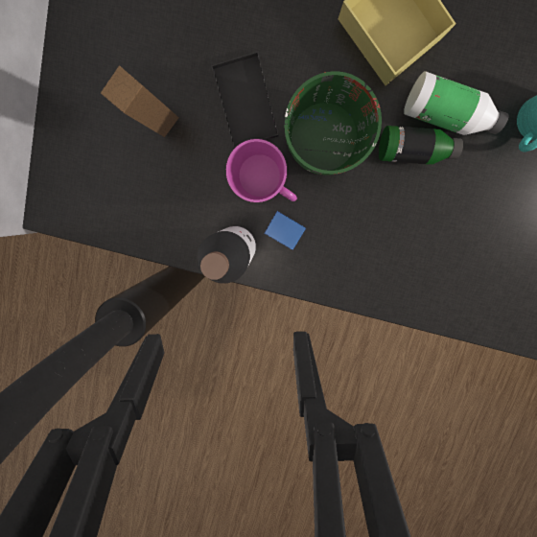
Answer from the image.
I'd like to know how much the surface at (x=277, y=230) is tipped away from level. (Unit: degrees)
0
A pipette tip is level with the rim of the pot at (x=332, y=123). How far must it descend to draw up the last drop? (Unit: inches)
3.6
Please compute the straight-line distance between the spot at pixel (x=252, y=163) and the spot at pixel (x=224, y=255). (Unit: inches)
8.8
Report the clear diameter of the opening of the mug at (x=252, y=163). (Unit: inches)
3.1
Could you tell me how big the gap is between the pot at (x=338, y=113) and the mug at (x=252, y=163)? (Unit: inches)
0.5
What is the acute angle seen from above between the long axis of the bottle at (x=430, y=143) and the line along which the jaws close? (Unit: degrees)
5
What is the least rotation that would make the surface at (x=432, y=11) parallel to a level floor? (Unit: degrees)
90
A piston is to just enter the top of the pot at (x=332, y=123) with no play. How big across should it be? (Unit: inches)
4.7
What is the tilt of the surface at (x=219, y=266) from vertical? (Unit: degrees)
90
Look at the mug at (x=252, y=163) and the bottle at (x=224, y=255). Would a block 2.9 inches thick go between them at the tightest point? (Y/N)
N
